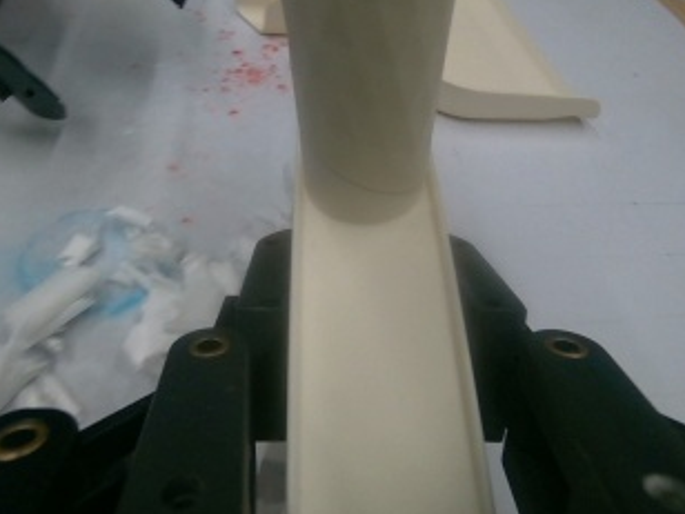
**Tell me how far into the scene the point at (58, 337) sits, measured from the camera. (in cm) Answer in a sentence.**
I'd say 14.7 centimeters.

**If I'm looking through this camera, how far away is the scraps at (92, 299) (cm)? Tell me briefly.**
Roughly 15.7 centimeters from the viewpoint.

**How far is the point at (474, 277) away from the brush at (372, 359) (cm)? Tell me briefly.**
Somewhere around 2.8 centimeters.

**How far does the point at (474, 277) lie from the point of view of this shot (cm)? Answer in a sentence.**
I'd estimate 9.2 centimeters.

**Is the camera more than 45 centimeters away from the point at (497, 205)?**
No

